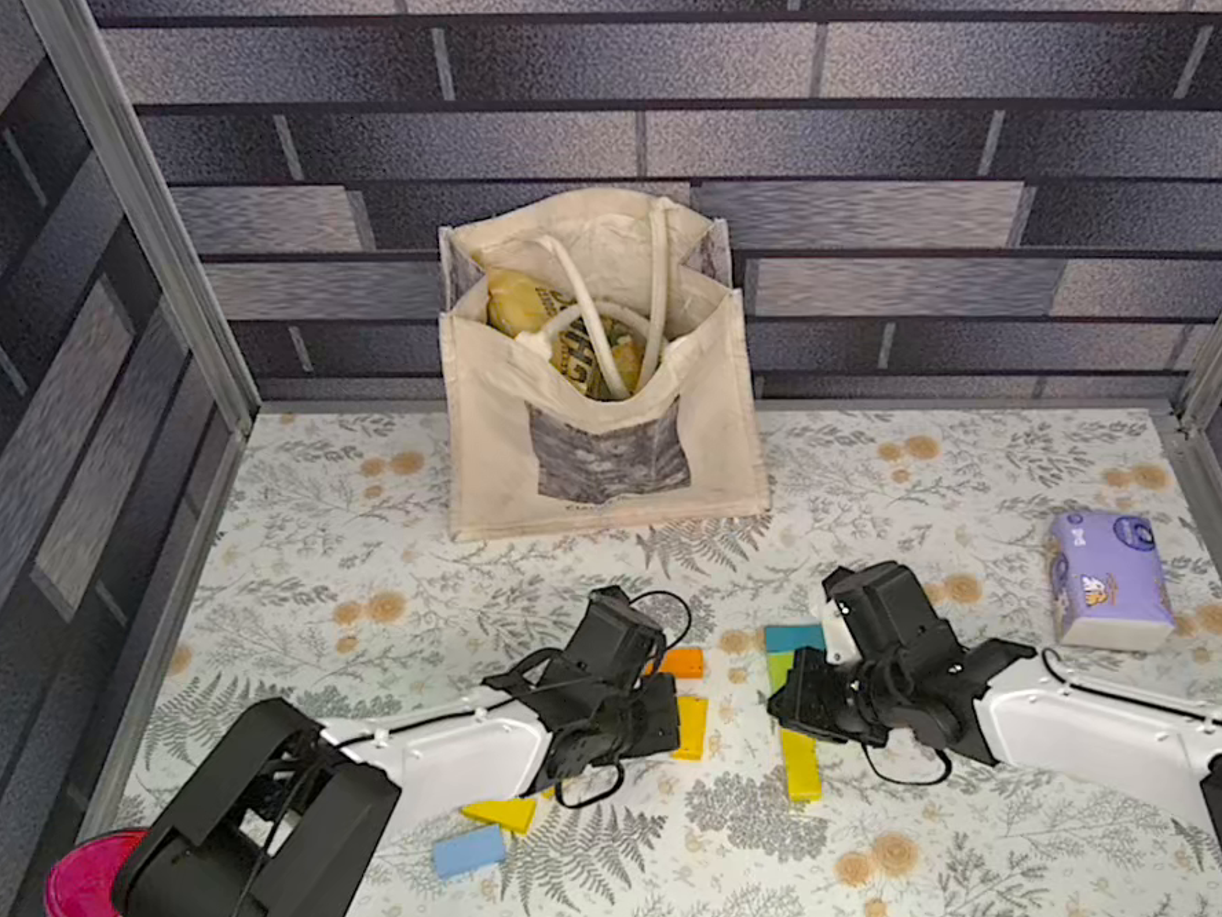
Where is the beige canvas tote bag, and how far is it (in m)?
(596, 344), 0.975 m
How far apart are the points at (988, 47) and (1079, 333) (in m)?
0.401
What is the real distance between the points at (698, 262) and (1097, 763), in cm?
60.0
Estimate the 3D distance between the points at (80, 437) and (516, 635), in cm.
45.4
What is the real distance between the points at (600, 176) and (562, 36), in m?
0.151
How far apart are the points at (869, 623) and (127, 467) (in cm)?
77.1
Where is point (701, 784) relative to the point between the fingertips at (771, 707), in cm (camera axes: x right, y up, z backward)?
-6.4, -7.4, -1.0
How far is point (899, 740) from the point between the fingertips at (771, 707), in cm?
14.0
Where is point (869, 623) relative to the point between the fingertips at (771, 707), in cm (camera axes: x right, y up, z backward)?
5.6, 9.9, 17.0
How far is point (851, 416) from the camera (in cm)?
123.9
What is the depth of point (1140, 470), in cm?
118.0
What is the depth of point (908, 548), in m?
1.105
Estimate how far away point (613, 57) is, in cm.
94.2
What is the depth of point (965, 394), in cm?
127.6
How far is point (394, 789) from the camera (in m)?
0.495
